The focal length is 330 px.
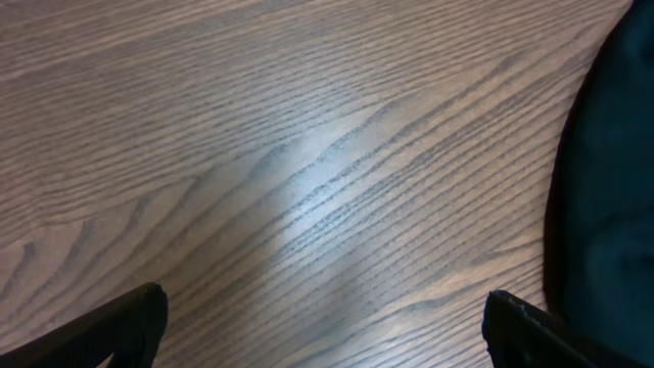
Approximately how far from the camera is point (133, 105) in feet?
0.637

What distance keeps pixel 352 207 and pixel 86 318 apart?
156 mm

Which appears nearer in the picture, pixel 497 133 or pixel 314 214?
pixel 314 214

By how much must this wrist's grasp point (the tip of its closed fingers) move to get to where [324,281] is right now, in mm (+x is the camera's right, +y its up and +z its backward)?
(-1, -25, -108)

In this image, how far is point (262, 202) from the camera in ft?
0.661

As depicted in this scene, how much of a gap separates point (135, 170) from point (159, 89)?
0.050 m

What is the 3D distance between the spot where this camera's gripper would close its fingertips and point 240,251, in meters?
0.114

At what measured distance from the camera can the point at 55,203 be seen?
0.599 feet

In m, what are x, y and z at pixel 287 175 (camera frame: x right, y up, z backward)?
(-0.025, 0.006, -0.205)

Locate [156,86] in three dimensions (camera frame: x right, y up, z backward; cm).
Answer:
(-10.3, 5.9, -19.7)

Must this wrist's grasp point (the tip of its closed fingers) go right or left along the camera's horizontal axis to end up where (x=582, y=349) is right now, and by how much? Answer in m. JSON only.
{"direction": "right", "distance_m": 0.049}

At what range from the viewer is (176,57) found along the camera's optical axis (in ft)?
0.659

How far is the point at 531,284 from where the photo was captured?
22.6 cm

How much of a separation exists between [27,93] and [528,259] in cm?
32.8

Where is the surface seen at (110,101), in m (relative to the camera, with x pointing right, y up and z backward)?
(-0.127, 0.049, -0.192)

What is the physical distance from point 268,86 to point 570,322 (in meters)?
0.252

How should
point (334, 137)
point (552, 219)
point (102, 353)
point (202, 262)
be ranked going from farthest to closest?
point (552, 219) > point (334, 137) > point (202, 262) > point (102, 353)

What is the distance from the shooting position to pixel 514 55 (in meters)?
0.241

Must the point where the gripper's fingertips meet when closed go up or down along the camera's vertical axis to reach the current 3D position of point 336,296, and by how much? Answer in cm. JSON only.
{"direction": "down", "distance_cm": 3.5}

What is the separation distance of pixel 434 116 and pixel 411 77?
0.101ft

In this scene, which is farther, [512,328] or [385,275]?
[385,275]

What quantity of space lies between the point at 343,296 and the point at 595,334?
0.546 feet

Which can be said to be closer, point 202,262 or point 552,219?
point 202,262

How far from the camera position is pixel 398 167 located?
0.218 m

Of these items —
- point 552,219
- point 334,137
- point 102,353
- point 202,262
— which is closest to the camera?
point 102,353

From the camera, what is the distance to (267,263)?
0.651 feet

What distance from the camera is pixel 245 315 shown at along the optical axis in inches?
7.63
